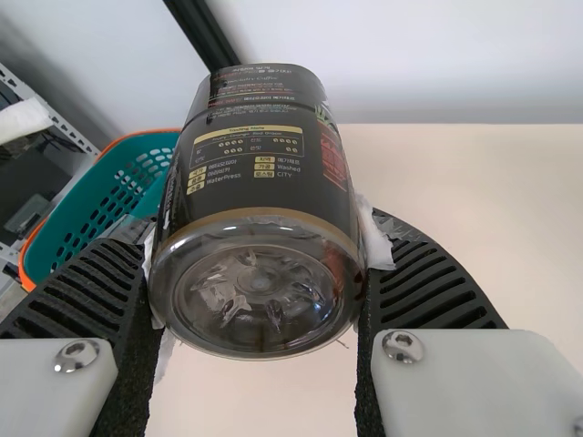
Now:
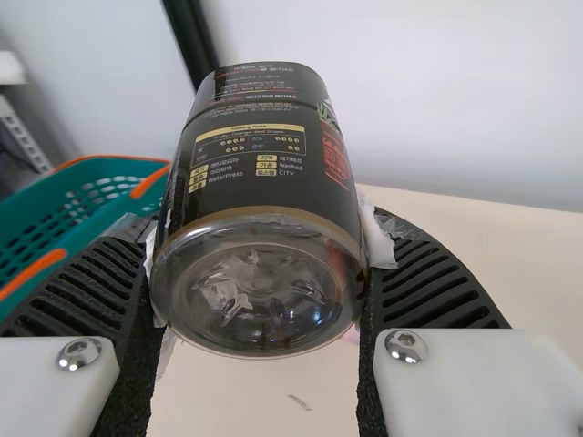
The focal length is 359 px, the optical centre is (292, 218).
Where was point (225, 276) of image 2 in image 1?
moved
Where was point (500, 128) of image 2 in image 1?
[523, 41]
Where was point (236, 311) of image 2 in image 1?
moved
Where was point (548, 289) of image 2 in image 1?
[572, 214]
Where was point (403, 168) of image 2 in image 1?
[423, 98]
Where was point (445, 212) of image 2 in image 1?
[468, 143]
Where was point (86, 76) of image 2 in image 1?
[100, 56]
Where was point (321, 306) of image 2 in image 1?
moved
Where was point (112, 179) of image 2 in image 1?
[150, 153]
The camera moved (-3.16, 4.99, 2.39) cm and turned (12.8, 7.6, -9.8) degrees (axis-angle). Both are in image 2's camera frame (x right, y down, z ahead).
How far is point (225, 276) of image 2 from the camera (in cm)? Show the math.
In image 1: it moved, so can't triangulate
Depth ≈ 9.1 cm
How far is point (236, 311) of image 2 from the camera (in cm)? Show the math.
In image 1: it moved, so can't triangulate
Depth ≈ 9.7 cm
